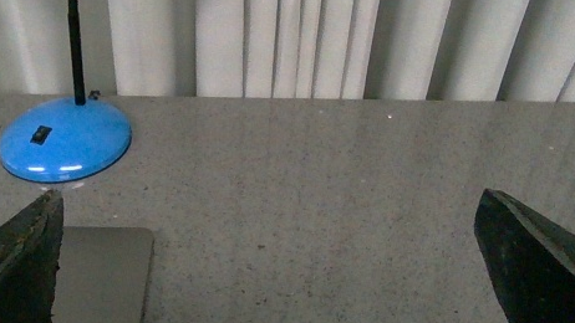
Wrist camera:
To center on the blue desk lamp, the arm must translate left.
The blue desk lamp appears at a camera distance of 51.2 centimeters.
